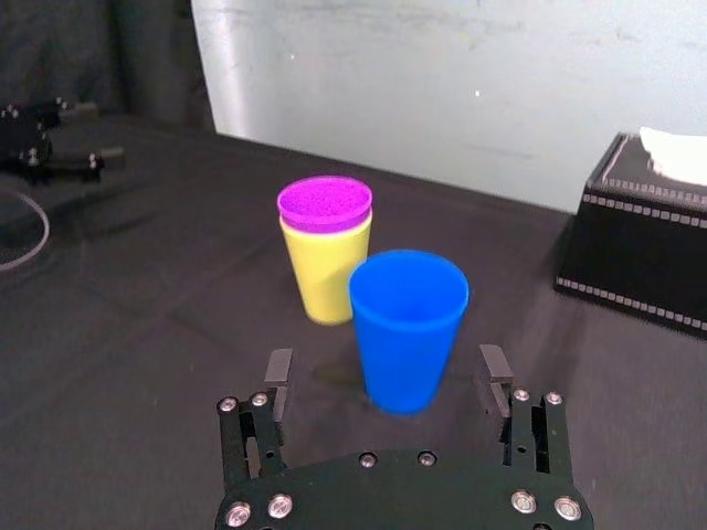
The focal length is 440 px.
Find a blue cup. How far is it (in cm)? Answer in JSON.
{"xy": [409, 328], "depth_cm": 20.5}
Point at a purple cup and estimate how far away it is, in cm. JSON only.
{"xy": [324, 203], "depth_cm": 31.6}
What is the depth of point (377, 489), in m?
0.11
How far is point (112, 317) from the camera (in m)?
0.34
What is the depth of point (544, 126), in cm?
67.1
